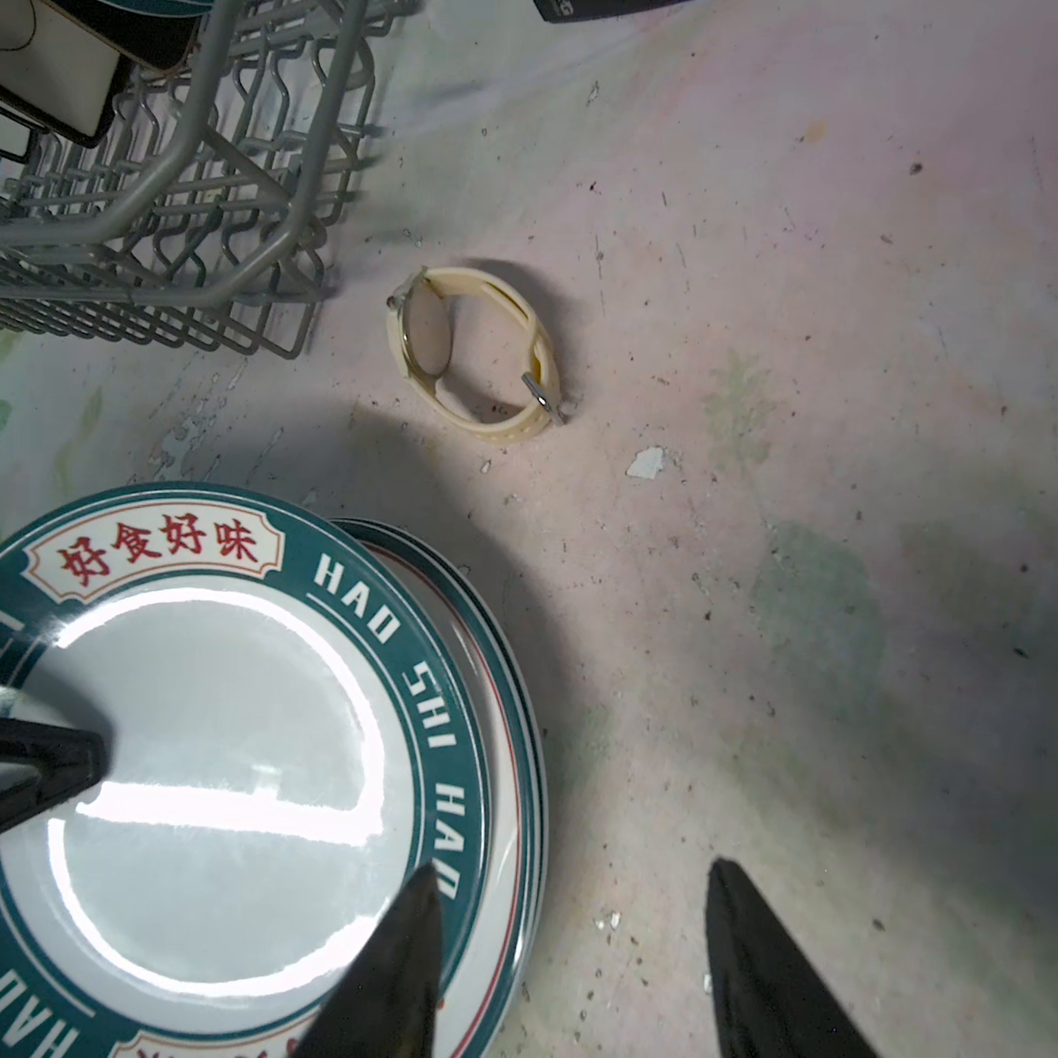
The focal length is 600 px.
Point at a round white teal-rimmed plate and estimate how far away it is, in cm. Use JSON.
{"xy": [160, 923], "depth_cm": 18.3}
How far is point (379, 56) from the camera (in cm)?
27.3
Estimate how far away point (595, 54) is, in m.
0.220
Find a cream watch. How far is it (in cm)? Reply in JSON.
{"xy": [420, 321], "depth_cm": 20.8}
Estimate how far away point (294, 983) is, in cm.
17.5
